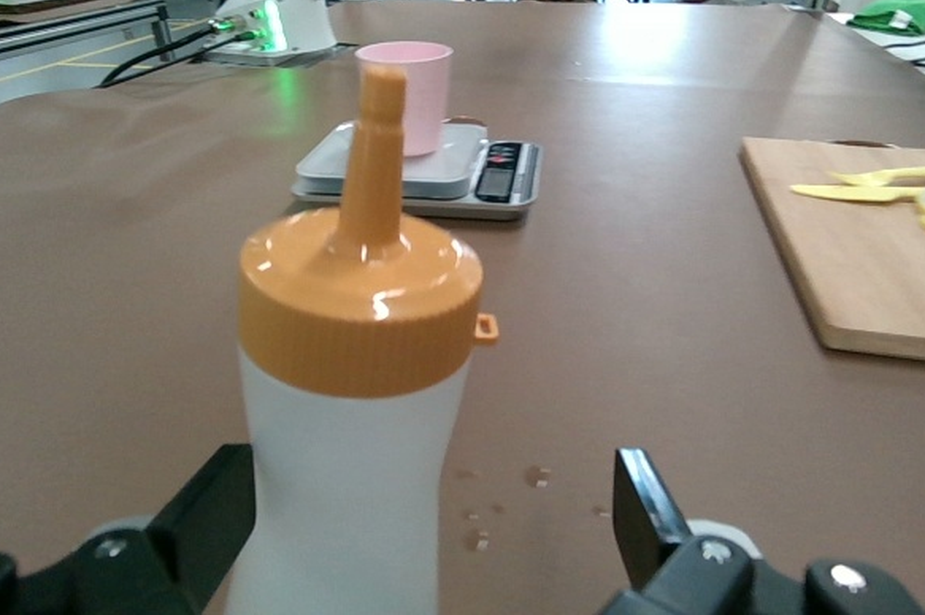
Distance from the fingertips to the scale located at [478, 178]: 14.9 in.
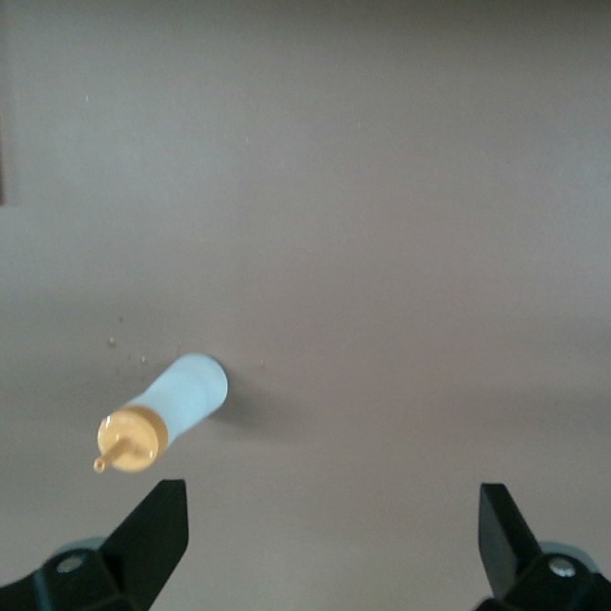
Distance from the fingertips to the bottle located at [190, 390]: 14.6 in.
